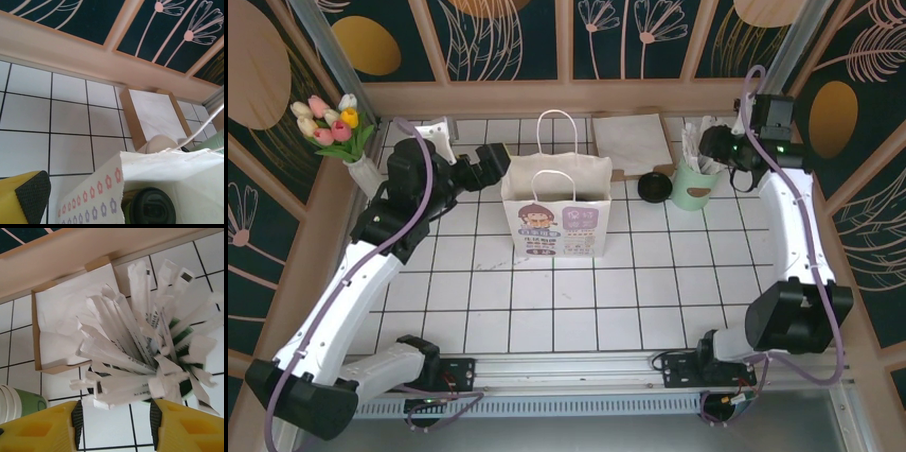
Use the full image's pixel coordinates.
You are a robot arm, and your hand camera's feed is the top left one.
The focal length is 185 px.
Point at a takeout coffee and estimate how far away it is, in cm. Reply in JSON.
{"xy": [152, 208], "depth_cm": 32.0}
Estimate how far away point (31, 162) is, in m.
0.374
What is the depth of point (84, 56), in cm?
56.0
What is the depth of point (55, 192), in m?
0.368
